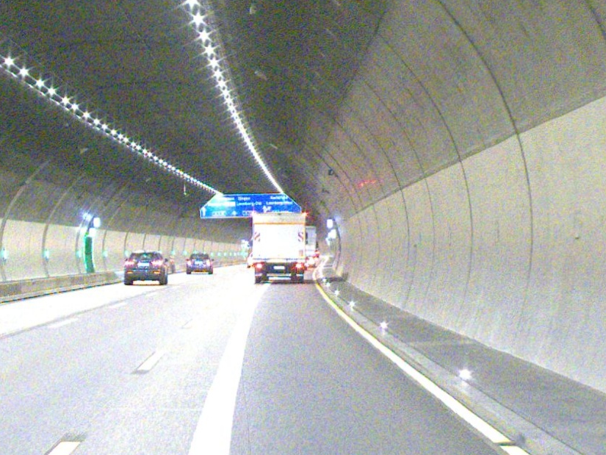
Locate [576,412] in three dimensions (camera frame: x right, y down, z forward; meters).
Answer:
(2.41, 1.62, 22.20)

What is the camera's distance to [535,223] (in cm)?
3660

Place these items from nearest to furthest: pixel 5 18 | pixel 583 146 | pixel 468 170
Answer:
pixel 583 146 → pixel 468 170 → pixel 5 18

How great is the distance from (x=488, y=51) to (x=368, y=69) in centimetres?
2049

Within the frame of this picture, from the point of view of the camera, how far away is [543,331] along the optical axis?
33.2m

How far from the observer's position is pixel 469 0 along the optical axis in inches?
1314

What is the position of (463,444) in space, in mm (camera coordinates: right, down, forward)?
(1257, 1682, 19665)

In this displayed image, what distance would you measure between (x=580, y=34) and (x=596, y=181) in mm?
2782

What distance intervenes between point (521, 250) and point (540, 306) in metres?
3.96

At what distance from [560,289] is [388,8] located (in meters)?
10.8

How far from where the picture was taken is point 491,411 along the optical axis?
78.6ft

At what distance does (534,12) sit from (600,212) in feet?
8.05

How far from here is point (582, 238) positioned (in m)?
30.7

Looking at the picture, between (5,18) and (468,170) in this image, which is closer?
(468,170)

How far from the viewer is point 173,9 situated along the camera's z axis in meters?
69.5

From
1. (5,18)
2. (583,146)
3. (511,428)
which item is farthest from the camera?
(5,18)

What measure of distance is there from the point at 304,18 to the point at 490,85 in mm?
19009

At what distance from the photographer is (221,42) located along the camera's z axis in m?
77.9

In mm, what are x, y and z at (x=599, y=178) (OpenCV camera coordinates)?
(3394, -549, 28851)

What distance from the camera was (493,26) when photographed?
3302cm

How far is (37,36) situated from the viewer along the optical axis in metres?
74.9

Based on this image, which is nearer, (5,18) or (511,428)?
(511,428)
